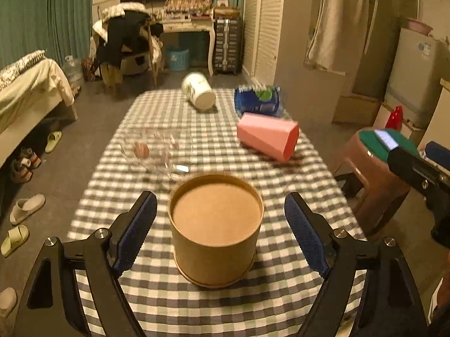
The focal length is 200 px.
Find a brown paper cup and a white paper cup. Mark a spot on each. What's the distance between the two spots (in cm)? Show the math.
Brown paper cup: at (207, 266), depth ≈ 12.9 cm
White paper cup: at (196, 88), depth ≈ 43.8 cm
Gap across the image ≈ 22.7 cm
Depth gap = 43.8 - 12.9 = 30.9 cm
Straight-line distance = √(gap across the image² + depth gap²) = √(22.7² + 30.9²) = 38.3 cm
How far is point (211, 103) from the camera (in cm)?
45.4
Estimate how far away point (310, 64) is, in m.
1.19
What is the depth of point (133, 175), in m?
0.28
